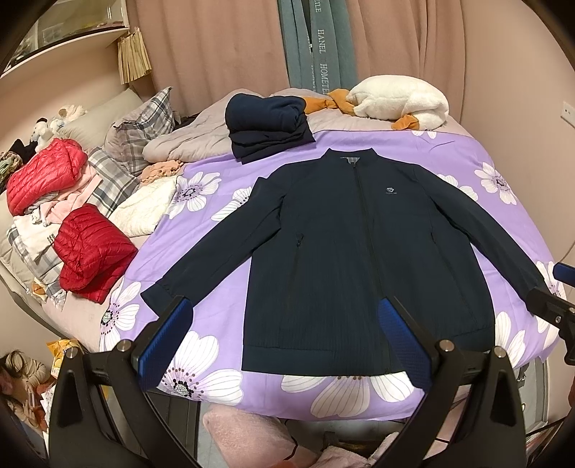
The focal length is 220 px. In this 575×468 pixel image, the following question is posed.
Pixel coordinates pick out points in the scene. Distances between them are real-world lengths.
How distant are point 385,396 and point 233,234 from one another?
44.5 cm

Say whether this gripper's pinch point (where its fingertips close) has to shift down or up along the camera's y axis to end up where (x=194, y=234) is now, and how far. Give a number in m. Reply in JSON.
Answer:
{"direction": "up", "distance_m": 0.037}

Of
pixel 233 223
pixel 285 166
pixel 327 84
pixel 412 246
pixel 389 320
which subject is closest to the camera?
pixel 389 320

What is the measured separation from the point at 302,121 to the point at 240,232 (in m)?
0.53

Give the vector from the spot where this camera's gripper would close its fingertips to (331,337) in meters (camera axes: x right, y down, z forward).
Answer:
(0.071, 0.130, 0.192)

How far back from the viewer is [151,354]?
6.4 cm

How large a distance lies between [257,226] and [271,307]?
0.20 m

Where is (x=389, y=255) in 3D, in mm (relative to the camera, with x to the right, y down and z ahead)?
(206, 42, 415)

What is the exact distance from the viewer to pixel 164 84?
3.735 feet

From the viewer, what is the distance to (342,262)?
42.4 centimetres

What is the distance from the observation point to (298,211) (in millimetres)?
538

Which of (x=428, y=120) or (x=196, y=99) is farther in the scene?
(x=196, y=99)

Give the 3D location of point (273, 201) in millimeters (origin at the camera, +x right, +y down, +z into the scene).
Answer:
(-35, -85, 549)

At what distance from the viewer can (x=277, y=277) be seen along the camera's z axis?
0.42 metres

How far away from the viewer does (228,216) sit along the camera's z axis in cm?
54.2

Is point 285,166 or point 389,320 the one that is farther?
point 285,166

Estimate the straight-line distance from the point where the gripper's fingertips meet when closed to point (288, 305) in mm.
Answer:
259

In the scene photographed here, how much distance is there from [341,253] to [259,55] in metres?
1.34

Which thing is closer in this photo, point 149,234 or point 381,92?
point 149,234

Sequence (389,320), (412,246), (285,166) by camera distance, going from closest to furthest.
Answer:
1. (389,320)
2. (412,246)
3. (285,166)

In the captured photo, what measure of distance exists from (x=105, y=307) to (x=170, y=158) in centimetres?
69.0

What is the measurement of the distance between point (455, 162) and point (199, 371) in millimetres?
980

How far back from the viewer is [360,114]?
0.81m

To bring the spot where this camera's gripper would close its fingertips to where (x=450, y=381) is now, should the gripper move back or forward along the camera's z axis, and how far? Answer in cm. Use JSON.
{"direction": "back", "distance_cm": 8.6}

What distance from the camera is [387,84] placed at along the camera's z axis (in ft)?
2.31

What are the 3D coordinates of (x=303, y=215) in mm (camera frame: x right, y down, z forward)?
(37, -46, 526)

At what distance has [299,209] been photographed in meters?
0.54
